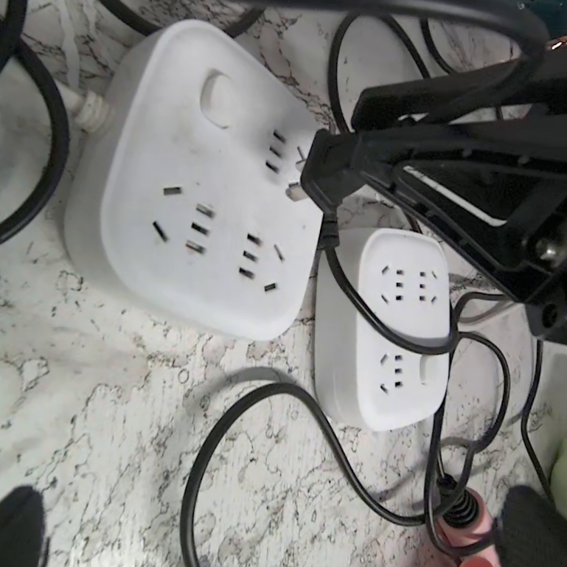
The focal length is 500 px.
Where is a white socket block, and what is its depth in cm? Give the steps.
Location: (191, 234)
Edge pixels: (163, 315), (249, 54)
Apparent span = sqrt((249 - 163)^2 + (315 - 54)^2) = 275 px
Real span: about 9.5 cm
Distance = focal length * real span / apparent span = 500 * 9.5 / 275 = 17.3 cm
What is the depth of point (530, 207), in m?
0.146
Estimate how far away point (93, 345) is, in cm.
16.9
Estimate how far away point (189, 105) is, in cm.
16.6
